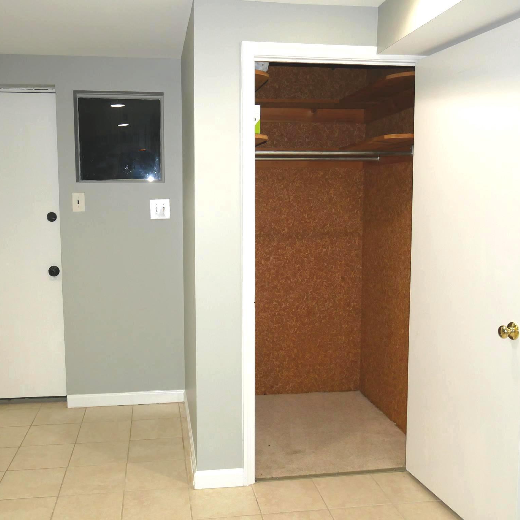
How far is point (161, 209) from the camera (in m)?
3.945
